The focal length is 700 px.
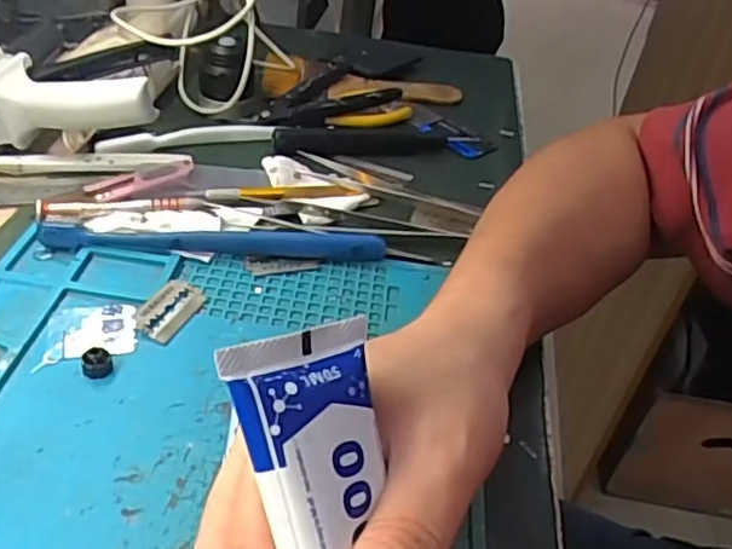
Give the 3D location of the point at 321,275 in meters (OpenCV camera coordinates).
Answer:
(-0.025, 0.000, 0.382)

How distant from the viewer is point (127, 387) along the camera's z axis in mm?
302

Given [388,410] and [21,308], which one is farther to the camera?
[21,308]

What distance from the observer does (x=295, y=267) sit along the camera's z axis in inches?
15.08

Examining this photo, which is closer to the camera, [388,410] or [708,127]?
[388,410]

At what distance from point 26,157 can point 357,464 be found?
33.9 cm

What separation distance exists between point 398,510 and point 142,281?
22.9cm

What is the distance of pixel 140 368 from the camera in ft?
1.03

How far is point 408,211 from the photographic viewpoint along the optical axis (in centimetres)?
44.2

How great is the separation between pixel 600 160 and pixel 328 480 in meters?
0.26

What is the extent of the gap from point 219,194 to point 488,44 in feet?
5.05

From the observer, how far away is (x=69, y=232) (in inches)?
14.32

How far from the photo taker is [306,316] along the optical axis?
0.35 meters

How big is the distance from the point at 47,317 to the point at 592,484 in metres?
1.06

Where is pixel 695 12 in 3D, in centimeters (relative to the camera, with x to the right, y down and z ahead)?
(46.8, -37.4, 103.5)

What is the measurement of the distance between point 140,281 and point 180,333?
5.0 centimetres

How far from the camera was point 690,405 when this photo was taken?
3.519ft

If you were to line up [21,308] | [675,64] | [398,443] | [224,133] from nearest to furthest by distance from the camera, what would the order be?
1. [398,443]
2. [21,308]
3. [224,133]
4. [675,64]

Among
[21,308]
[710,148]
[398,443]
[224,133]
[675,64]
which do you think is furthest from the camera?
[675,64]

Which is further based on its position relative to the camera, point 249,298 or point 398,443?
point 249,298

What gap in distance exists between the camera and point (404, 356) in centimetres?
22.1

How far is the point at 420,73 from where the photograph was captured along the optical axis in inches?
23.51

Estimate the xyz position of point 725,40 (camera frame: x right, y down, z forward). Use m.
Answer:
(0.450, -0.294, 0.914)
